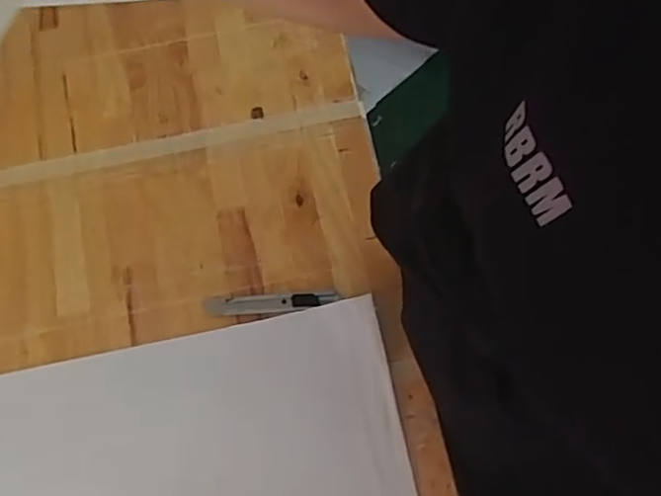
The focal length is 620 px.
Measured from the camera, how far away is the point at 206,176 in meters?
0.74

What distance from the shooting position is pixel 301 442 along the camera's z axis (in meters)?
0.66

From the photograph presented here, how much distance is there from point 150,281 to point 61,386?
0.14 m

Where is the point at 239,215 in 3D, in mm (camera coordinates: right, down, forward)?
(-107, -38, 732)

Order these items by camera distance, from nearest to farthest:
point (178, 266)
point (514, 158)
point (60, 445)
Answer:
point (514, 158) → point (60, 445) → point (178, 266)

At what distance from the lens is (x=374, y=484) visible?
25.63 inches

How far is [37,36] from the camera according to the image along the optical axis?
79.6cm

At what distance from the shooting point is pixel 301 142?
0.75m

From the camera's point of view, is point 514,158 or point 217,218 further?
point 217,218

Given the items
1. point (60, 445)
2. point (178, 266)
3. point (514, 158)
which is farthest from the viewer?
point (178, 266)

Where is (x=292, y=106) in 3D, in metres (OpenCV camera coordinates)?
(-0.047, -0.176, 0.769)

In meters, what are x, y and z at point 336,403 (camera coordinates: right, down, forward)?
(0.006, 0.169, 0.675)

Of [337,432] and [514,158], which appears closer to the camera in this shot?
[514,158]

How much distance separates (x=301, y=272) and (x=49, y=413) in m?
0.31

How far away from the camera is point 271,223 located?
2.398ft

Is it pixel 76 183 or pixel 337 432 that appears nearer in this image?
pixel 337 432

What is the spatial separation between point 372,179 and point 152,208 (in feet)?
0.86

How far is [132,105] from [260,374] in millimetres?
369

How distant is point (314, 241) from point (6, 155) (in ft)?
1.29

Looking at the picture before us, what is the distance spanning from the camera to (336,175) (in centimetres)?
74.1

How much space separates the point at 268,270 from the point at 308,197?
0.331 ft

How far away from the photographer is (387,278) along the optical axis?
2.282ft

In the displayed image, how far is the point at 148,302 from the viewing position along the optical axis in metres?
0.70
